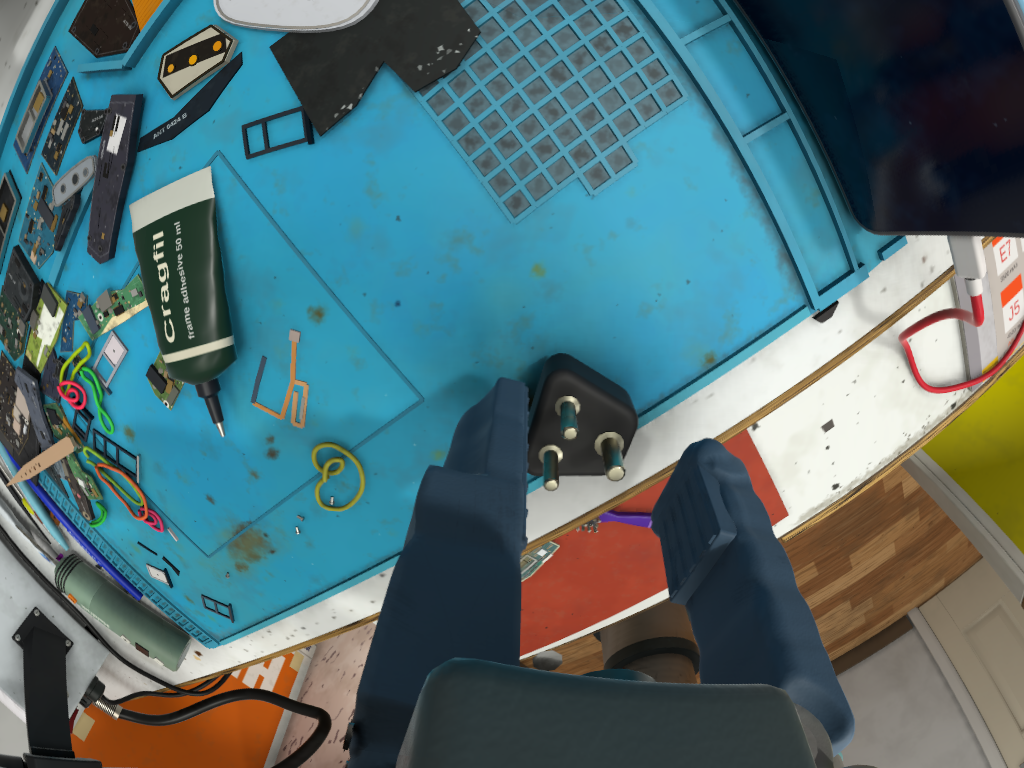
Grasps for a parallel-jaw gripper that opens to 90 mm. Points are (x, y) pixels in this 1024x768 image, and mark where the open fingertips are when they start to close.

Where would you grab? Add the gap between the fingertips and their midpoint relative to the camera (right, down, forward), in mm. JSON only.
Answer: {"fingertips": [[148, 327], [256, 299]], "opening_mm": 59, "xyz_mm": [-119, -26, 153]}

